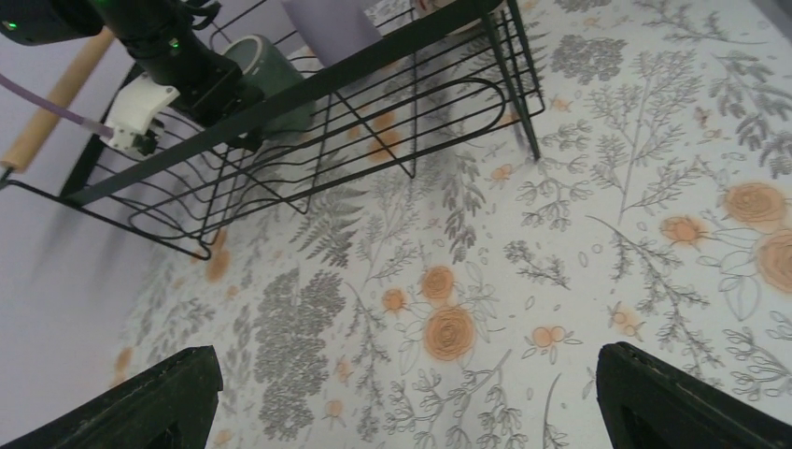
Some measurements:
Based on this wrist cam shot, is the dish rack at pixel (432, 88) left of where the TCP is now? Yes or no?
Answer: no
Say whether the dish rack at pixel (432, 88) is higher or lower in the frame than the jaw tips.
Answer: higher
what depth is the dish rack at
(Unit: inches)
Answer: 17.1
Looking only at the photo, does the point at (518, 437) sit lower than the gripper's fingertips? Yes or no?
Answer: yes
